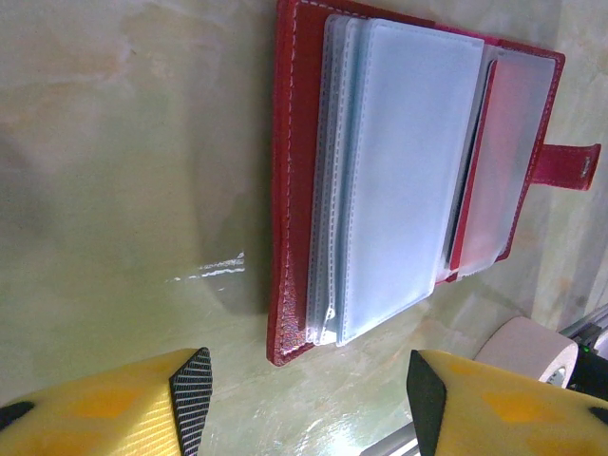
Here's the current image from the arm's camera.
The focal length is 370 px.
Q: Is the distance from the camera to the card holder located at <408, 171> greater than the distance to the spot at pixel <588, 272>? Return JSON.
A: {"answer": false}
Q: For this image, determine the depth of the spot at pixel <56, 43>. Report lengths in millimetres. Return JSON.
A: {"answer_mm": 65}
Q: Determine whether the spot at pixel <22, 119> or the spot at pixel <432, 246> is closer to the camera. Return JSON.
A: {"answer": "spot at pixel <22, 119>"}
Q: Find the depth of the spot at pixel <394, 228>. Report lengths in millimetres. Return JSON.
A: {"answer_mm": 120}
